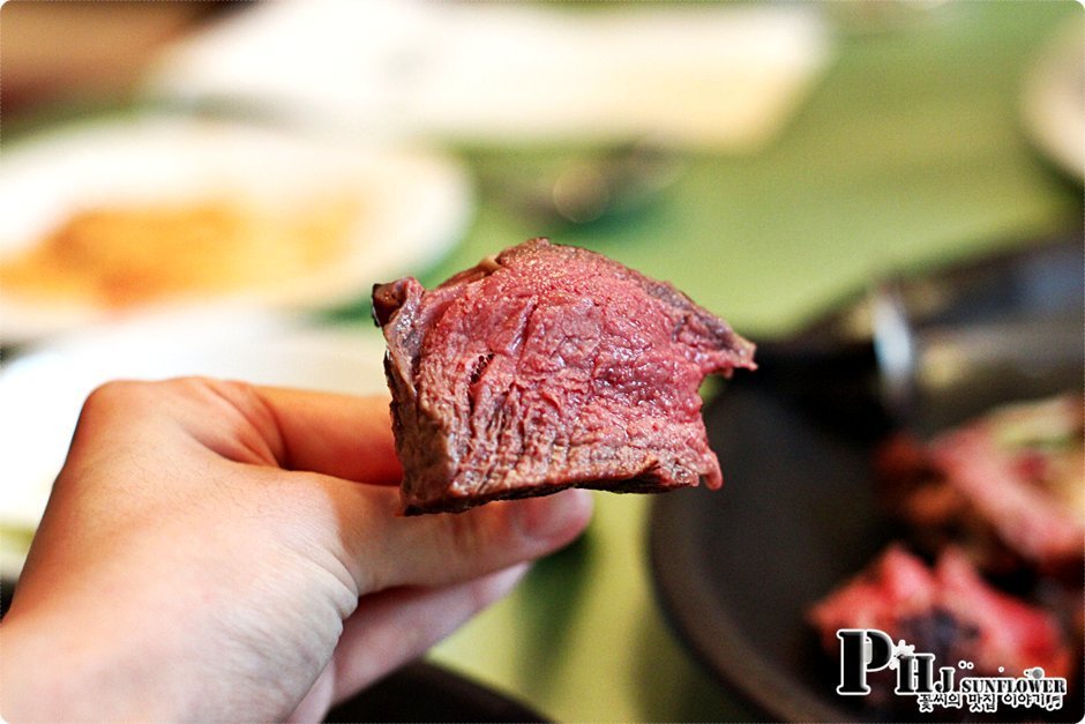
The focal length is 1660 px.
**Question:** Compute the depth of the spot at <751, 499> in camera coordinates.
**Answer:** 39.9 cm

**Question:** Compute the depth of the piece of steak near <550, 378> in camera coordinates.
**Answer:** 27.7 cm

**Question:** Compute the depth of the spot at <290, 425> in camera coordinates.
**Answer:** 31.2 cm

